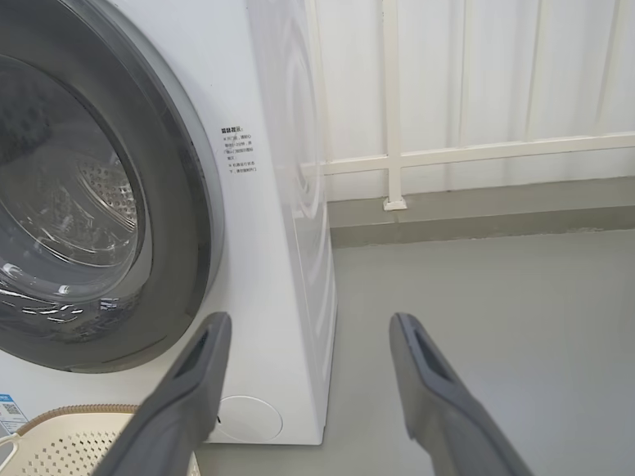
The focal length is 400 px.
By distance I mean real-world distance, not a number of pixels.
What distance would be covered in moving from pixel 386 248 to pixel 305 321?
0.731m

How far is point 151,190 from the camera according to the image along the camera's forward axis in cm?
38.8

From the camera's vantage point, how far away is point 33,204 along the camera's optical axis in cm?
49.5

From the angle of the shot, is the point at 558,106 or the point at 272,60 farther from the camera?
the point at 558,106

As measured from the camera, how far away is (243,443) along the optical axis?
598 mm

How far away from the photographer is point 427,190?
4.193 ft

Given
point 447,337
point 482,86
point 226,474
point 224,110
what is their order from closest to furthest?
point 224,110, point 226,474, point 447,337, point 482,86

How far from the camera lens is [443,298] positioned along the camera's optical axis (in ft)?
3.109

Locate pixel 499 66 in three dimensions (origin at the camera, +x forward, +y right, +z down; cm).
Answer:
(108.4, 47.4, -44.7)

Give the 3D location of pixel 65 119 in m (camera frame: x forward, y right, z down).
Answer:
(0.422, -0.273, -0.130)

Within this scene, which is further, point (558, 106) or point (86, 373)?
point (558, 106)

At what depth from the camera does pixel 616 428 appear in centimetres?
57.6

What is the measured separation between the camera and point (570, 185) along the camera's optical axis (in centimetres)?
122.1

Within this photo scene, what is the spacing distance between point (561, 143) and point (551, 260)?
33.3cm

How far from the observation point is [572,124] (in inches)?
44.53

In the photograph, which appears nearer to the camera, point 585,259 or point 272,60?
point 272,60

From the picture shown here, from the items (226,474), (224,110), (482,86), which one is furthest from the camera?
(482,86)

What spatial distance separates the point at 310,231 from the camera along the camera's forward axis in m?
0.570

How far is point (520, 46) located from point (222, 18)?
974mm

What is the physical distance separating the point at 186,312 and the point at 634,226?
3.941 feet

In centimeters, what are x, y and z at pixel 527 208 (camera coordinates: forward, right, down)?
(112.2, 57.1, -7.8)

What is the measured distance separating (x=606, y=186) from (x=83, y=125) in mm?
1325

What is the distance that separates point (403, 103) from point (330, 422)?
860 mm
